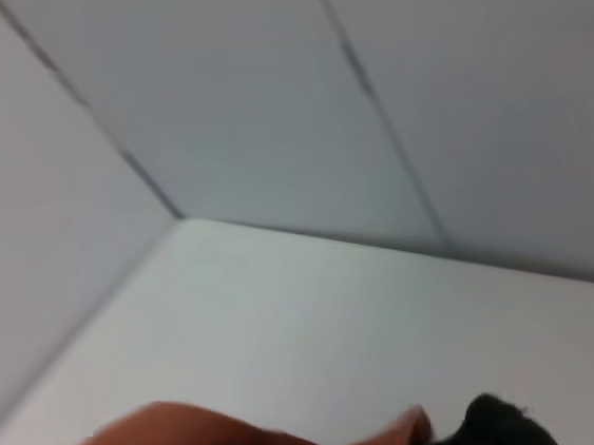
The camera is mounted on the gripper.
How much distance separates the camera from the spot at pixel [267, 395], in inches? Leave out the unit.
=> 21.6
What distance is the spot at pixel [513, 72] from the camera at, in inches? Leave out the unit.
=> 14.8
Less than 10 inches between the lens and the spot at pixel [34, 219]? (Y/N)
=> N.
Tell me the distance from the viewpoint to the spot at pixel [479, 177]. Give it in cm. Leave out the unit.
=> 46.7
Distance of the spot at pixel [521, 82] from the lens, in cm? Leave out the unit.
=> 37.8
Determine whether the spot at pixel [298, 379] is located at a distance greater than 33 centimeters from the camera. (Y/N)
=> Y.
